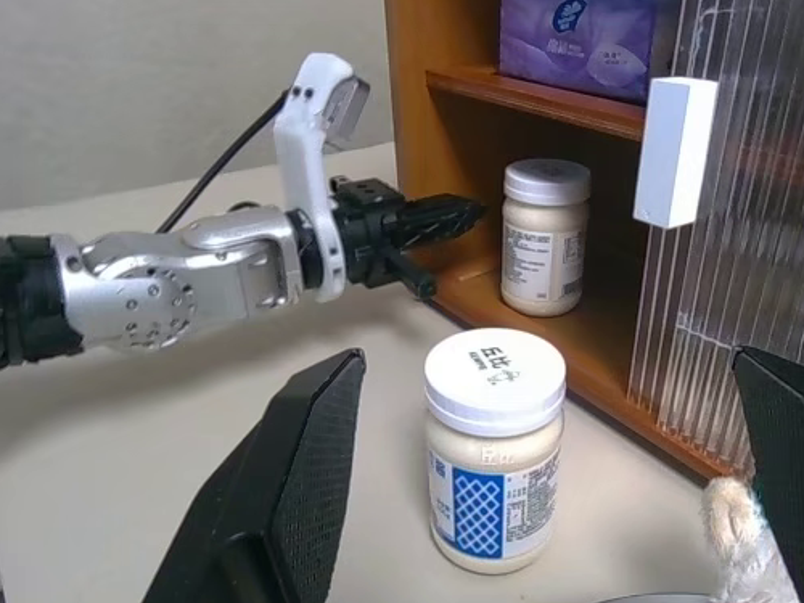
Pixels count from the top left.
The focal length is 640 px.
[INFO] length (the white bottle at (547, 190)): 9.6 centimetres
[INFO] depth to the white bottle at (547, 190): 36.3 centimetres
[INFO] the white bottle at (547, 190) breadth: 4.9 centimetres
